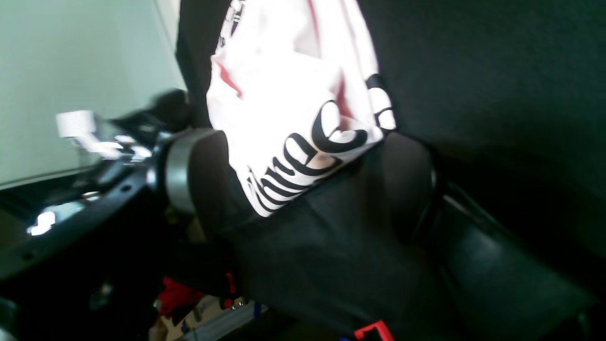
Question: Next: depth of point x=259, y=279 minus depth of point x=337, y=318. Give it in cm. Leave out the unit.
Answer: 19.9

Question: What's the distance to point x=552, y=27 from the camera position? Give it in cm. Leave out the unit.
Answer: 11.8

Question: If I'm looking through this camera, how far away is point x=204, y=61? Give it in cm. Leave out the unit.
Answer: 48.8

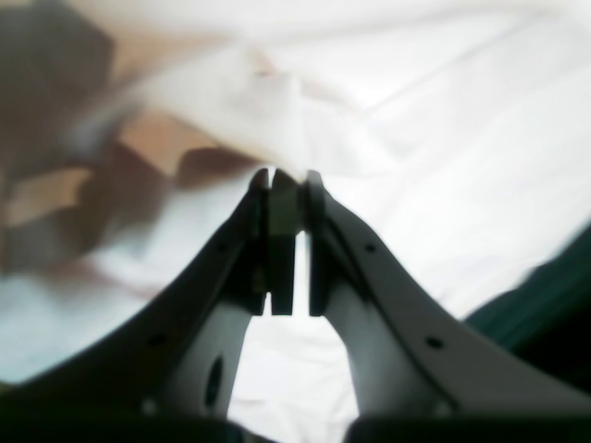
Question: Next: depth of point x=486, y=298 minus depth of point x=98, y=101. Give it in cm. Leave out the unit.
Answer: 16.0

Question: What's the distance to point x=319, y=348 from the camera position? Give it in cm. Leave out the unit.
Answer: 22.7

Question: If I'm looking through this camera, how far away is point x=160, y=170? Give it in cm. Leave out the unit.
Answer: 12.2

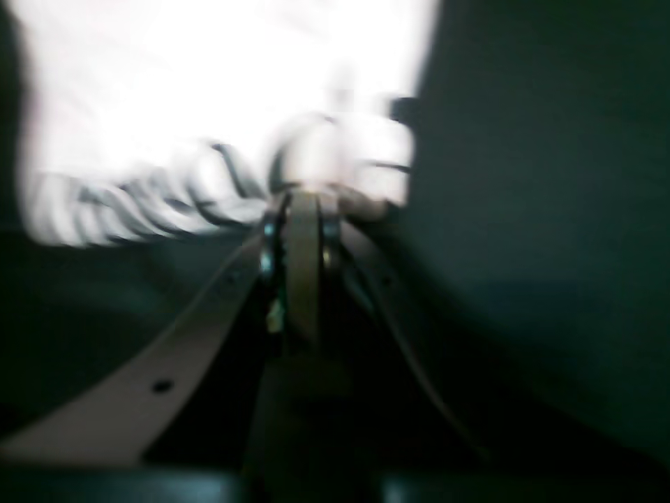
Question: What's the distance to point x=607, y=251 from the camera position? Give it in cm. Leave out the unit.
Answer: 13.9

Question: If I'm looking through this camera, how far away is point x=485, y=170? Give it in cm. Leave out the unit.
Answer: 15.2

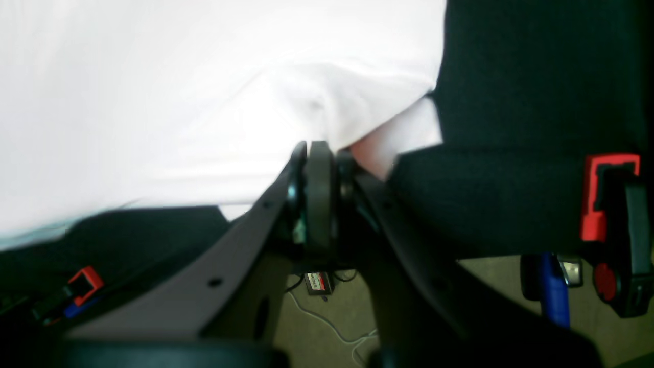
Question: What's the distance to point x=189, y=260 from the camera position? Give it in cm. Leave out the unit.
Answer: 26.8

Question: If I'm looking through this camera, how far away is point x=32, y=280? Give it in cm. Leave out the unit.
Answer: 33.5

